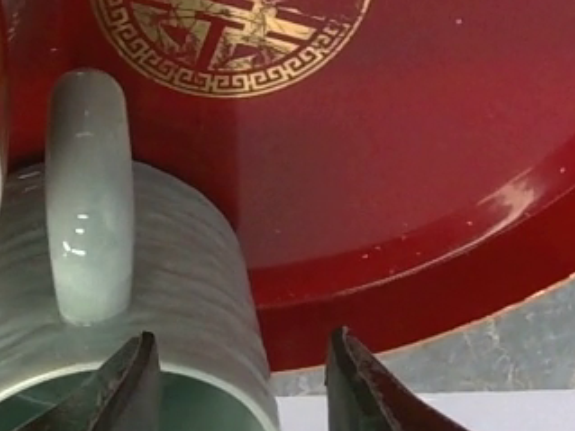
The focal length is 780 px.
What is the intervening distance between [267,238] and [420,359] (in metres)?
0.116

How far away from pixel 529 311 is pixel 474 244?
0.065 m

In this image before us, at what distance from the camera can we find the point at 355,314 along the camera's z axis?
0.962 ft

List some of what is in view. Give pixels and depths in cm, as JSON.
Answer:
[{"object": "grey-blue cup", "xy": [26, 336], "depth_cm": 18.0}]

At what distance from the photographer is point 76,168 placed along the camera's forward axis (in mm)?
166

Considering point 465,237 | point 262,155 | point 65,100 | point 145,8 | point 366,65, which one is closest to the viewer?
point 65,100

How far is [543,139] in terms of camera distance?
0.253 metres

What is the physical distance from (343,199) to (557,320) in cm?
13.3

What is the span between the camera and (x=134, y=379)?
111 mm

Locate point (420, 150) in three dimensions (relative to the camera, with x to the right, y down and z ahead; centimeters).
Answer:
(4.2, -2.0, 25.0)

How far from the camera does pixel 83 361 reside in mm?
175

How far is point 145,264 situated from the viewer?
0.669ft

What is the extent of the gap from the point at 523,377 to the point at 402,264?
4.90 inches

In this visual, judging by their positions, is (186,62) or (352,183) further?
(352,183)

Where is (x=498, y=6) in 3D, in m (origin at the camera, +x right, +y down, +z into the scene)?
(0.055, -0.055, 0.211)

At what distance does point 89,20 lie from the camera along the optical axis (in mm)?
199

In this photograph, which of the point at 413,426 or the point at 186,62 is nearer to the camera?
the point at 413,426

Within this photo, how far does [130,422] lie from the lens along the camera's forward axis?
0.350 ft
